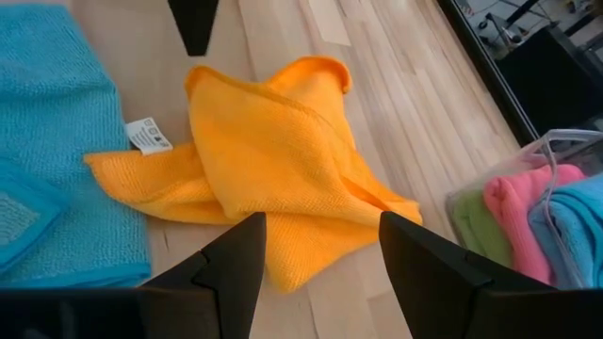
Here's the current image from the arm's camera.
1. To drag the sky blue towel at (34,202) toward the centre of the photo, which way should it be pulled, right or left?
Right
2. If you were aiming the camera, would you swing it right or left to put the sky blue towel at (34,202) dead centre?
Left
